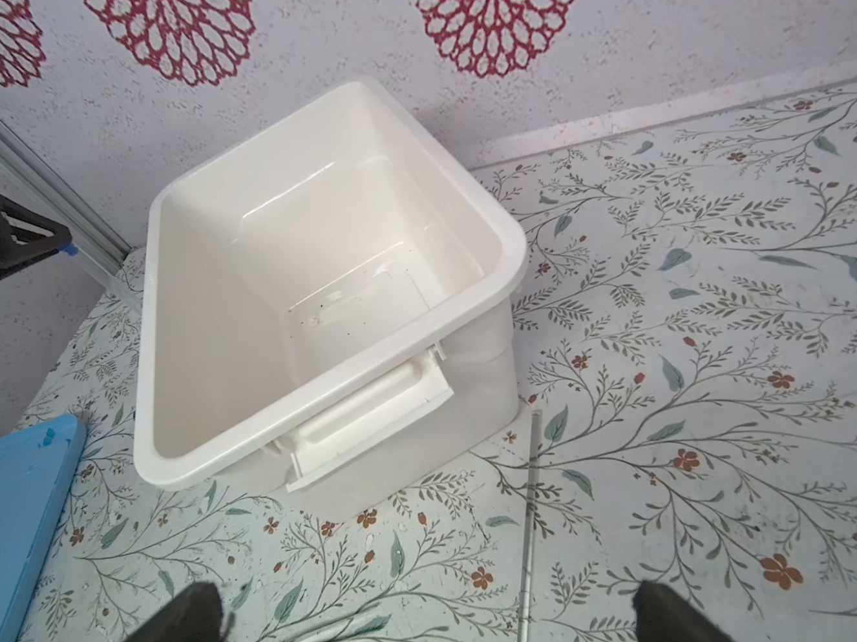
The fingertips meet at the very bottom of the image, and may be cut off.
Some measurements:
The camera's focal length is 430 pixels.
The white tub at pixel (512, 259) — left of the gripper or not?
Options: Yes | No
No
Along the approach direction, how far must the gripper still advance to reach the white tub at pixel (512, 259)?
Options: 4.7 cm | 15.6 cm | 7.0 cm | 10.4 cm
15.6 cm
